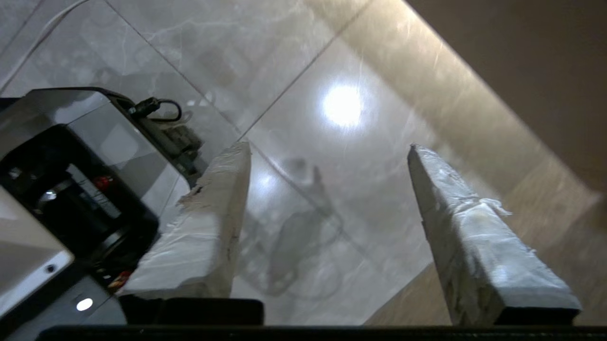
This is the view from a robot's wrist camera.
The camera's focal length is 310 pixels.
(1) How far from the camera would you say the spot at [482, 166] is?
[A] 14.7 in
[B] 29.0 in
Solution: [B]
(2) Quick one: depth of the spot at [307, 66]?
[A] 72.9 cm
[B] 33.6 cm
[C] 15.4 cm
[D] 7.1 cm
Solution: [A]
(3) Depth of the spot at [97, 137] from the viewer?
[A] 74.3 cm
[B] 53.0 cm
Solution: [B]
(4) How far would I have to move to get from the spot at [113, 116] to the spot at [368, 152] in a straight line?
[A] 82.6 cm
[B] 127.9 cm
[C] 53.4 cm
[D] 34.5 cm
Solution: [C]
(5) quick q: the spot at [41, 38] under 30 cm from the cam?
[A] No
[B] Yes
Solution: [A]
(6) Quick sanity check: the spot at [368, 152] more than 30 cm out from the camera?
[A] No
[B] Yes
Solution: [B]
